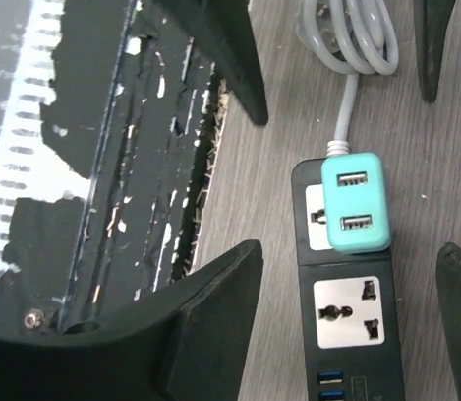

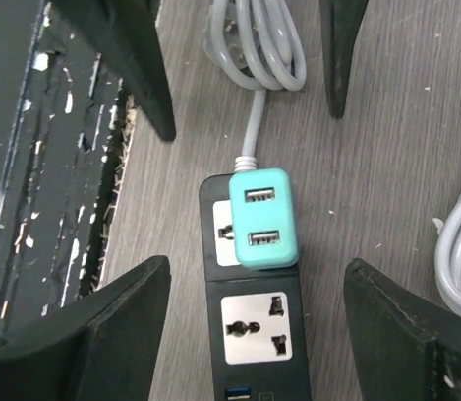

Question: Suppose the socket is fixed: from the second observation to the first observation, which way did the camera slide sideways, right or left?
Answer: Left.

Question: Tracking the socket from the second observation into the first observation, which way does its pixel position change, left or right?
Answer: Right.

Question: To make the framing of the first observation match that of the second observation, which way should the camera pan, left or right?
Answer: Right.

